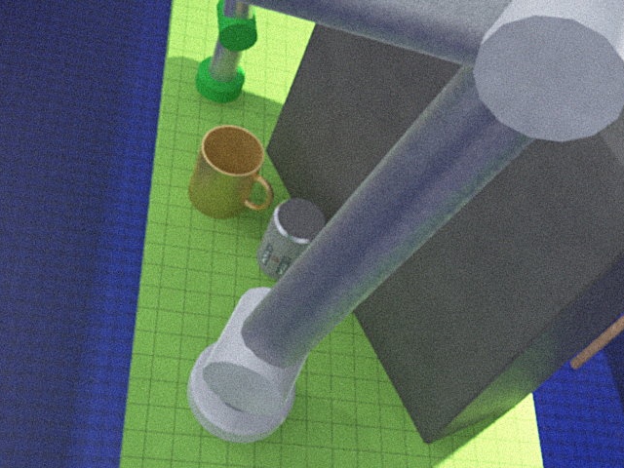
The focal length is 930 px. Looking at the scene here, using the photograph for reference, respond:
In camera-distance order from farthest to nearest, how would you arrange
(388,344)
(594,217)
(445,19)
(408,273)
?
(388,344)
(408,273)
(594,217)
(445,19)

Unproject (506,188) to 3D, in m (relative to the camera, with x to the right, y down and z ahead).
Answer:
(0.205, -0.048, 0.974)

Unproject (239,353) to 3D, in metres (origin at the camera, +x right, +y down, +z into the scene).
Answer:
(-0.081, 0.134, 1.048)

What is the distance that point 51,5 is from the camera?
267.9 centimetres

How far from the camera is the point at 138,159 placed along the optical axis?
2.471 m

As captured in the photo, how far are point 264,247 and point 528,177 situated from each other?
46.0cm

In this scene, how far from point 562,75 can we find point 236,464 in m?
0.727

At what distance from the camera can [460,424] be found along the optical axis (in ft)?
4.044

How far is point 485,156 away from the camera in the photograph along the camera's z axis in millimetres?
702

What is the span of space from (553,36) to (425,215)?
230 mm

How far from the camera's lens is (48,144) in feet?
7.926

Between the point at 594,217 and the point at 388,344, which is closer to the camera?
the point at 594,217

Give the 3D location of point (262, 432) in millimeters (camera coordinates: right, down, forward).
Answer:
(-61, 246, 1158)

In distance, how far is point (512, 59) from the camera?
607mm

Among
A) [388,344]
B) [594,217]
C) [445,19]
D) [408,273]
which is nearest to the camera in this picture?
[445,19]

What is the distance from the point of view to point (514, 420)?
1.305 metres

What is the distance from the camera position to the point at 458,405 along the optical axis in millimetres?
1152

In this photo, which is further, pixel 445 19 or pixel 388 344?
pixel 388 344

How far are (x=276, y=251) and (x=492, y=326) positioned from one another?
0.344m

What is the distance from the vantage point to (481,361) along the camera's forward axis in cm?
108.8

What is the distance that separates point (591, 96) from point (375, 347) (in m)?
0.743

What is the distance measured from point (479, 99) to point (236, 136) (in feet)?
2.293

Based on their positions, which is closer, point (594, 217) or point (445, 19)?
point (445, 19)
